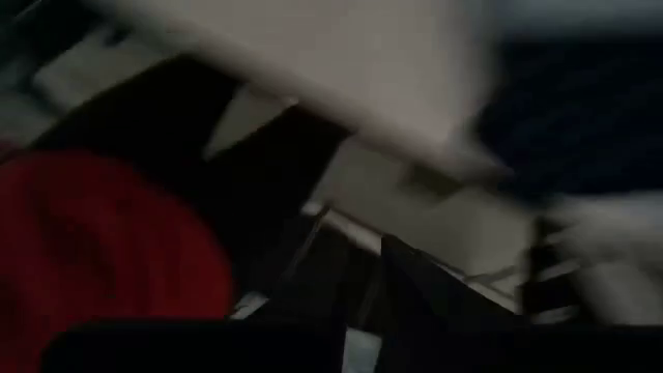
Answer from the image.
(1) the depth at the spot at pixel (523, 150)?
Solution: Roughly 5.6 inches.
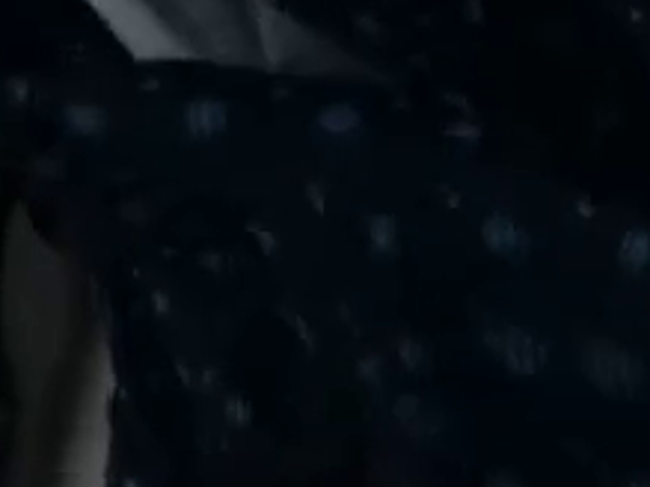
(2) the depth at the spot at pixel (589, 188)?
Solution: Roughly 5.8 inches.
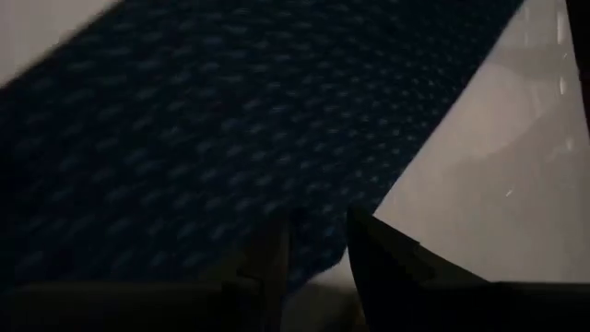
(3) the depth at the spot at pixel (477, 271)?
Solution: Roughly 10.9 inches.
